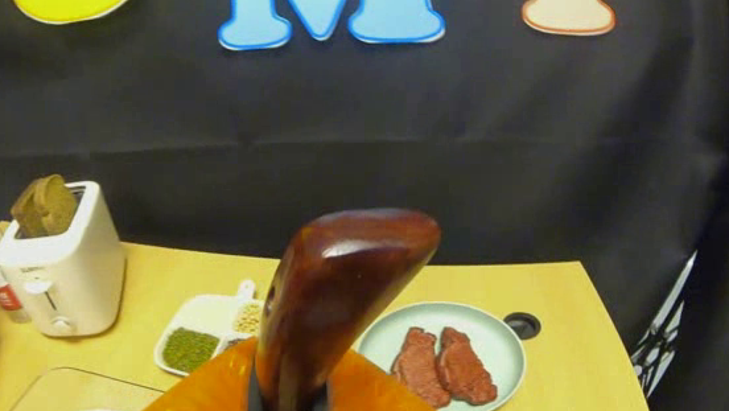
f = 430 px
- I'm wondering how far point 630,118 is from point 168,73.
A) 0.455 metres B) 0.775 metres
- B
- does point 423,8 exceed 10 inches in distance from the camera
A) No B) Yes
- B
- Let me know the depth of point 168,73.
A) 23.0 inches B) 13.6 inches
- A
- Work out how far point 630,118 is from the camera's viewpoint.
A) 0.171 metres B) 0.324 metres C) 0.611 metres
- C
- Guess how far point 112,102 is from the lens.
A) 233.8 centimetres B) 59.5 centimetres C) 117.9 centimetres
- B
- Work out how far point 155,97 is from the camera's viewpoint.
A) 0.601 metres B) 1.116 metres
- A
